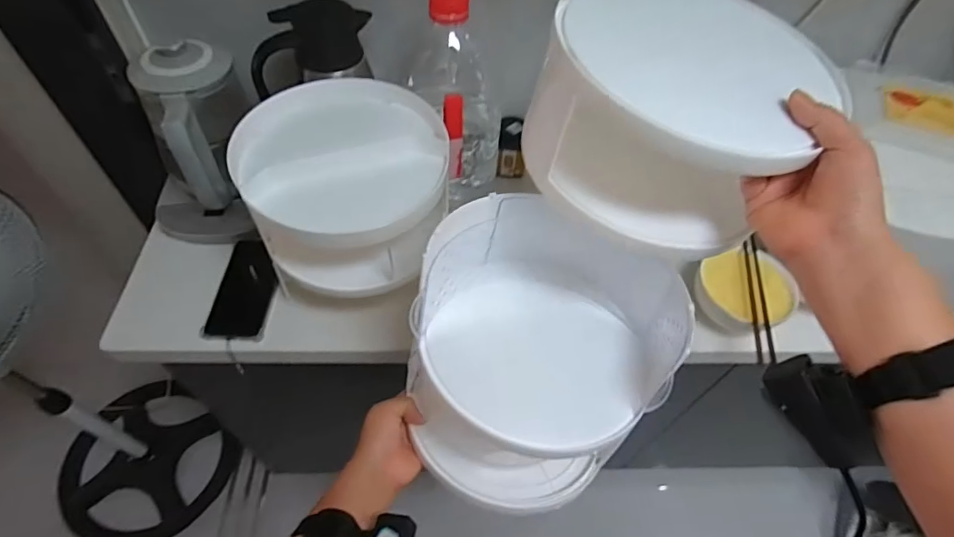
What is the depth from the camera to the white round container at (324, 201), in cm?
62.1
